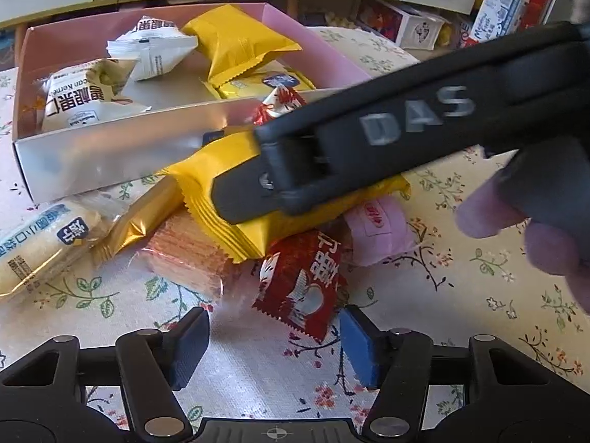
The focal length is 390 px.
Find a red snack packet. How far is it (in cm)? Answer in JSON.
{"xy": [303, 284], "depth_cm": 15.6}
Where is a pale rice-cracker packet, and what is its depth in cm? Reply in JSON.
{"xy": [25, 258], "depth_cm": 15.2}
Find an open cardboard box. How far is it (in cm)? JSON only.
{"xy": [92, 160], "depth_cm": 19.4}
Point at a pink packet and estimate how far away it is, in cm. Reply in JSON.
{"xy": [380, 227], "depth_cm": 19.4}
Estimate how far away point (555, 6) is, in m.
1.311
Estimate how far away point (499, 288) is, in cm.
21.2
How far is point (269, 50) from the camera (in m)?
0.271
